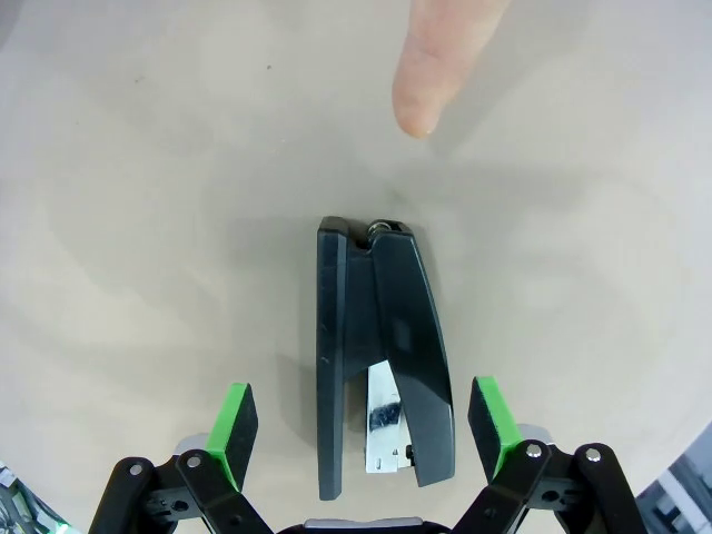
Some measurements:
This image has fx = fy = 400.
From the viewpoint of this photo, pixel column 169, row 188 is 0.156 m away.
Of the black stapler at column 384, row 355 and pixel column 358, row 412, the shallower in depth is the black stapler at column 384, row 355.
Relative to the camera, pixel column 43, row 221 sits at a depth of 0.162 m.
